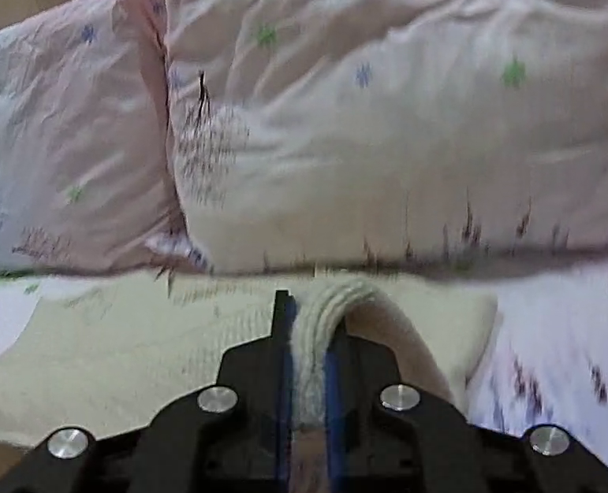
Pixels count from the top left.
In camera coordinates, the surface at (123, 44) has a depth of 53 cm.
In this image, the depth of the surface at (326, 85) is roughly 43 cm.
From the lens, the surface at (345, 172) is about 44 cm away.
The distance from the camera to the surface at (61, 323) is 50 cm.
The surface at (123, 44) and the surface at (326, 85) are 28 cm apart.
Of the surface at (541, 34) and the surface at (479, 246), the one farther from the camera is the surface at (479, 246).
